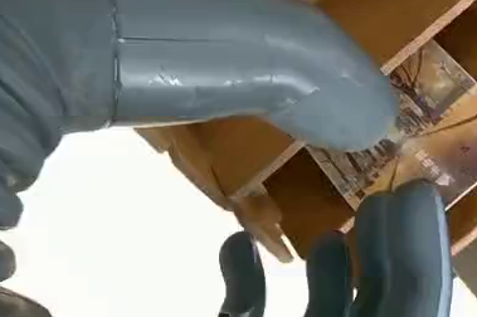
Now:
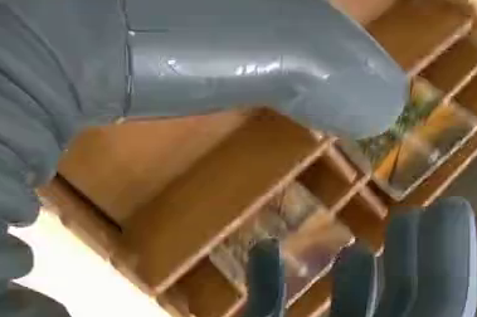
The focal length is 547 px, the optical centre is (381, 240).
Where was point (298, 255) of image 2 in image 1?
[440, 158]
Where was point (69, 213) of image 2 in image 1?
hidden
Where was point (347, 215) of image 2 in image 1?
out of view
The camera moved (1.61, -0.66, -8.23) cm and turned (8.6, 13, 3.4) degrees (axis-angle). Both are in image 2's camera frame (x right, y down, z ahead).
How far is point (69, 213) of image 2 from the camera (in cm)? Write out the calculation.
Match in image 1: hidden, so can't triangulate
Estimated depth: about 21.2 cm
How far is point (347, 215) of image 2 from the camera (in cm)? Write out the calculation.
Match in image 1: out of view, so can't triangulate
Estimated depth: about 27.8 cm
